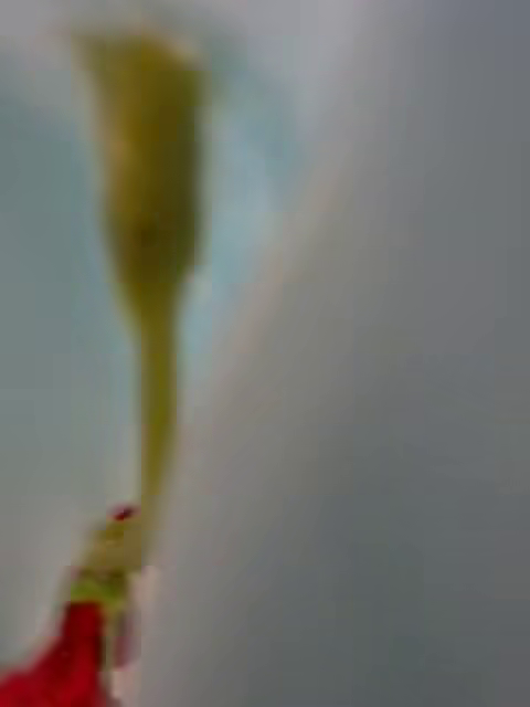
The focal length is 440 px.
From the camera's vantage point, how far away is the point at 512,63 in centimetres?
15.2

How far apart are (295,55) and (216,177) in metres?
0.055

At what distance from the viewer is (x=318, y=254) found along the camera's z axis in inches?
6.89

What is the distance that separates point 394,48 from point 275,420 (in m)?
0.152

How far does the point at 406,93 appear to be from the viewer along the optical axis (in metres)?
0.161

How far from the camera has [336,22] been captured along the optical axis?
164mm

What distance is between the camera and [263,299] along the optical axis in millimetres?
182

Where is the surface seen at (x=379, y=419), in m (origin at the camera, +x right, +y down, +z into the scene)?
(0.047, 0.025, 0.170)

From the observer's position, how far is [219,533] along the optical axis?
0.195 metres

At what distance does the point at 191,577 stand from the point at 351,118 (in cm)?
20.6

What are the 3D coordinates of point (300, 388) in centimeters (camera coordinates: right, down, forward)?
(1.7, 1.4, 18.3)

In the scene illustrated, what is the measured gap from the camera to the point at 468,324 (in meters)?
0.165

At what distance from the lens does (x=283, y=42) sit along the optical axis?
0.169 m

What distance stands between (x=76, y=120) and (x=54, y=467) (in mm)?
163

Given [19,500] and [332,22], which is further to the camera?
[19,500]

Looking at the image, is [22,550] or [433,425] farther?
[22,550]

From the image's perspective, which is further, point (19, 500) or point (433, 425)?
point (19, 500)
